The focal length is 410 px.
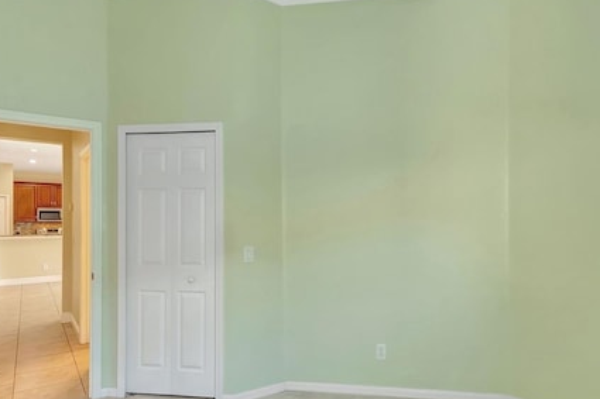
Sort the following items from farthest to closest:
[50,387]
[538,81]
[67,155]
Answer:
[67,155]
[50,387]
[538,81]

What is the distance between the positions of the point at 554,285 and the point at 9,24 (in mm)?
4149

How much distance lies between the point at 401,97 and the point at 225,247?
177 cm

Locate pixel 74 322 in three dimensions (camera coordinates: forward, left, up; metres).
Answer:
(5.06, 2.76, -1.52)

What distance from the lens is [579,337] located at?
2.57m

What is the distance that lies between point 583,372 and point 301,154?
8.15 ft

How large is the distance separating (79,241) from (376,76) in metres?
3.62

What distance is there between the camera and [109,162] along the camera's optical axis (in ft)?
10.4

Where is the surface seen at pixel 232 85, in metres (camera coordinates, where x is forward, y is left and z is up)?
(3.13, 0.51, 0.86)

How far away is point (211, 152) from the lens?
312 cm

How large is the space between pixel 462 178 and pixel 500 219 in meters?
0.42

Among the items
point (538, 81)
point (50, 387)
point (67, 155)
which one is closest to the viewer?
point (538, 81)

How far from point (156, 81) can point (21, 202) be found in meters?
9.67

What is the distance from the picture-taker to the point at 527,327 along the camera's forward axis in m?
2.84

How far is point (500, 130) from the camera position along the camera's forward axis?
3.00 m

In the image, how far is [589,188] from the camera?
2.55m

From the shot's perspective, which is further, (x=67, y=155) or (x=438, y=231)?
(x=67, y=155)

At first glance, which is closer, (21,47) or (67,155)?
(21,47)

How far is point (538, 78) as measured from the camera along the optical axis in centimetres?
283

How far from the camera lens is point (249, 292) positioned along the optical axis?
10.3ft

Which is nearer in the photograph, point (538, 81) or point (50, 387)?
point (538, 81)

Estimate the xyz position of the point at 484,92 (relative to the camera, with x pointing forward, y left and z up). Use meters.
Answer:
(3.03, -1.39, 0.80)

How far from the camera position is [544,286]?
275 centimetres
